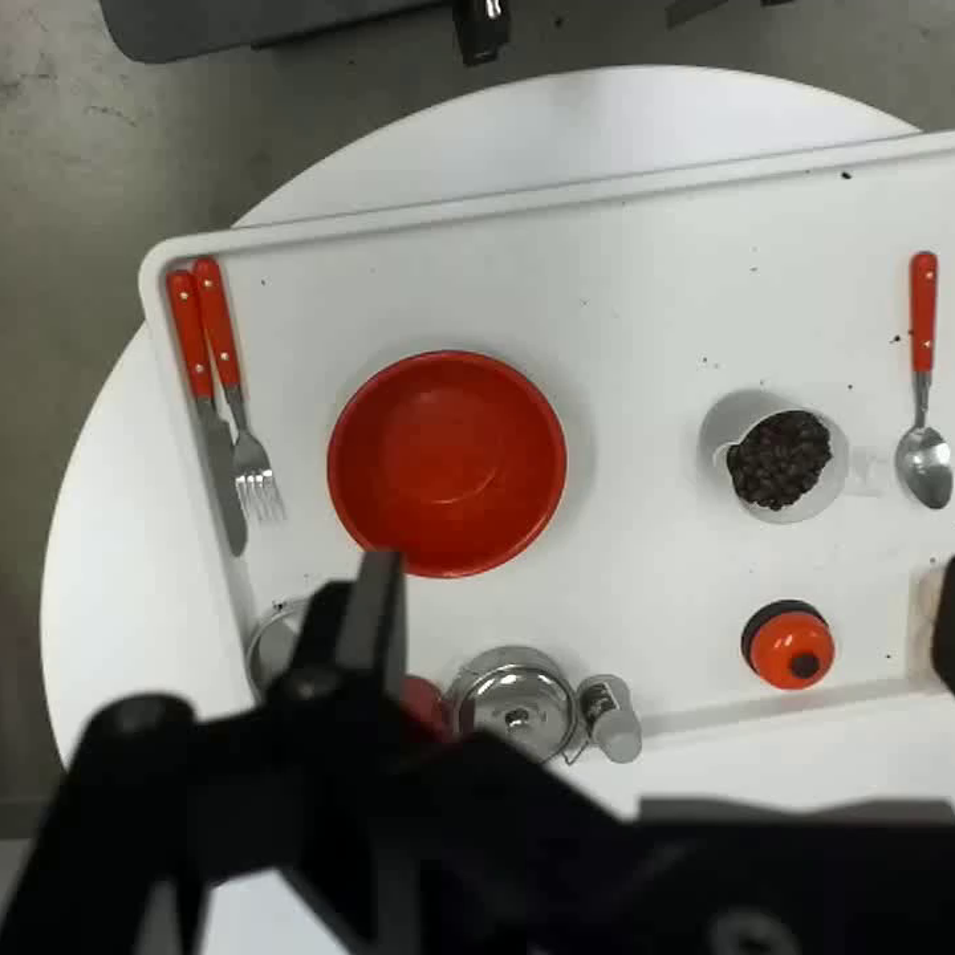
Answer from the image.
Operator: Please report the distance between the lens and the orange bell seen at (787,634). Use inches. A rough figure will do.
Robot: approximately 30 in
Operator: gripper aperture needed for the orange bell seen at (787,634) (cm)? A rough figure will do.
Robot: approximately 7 cm
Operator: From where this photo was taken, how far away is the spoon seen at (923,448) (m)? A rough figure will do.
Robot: approximately 0.74 m
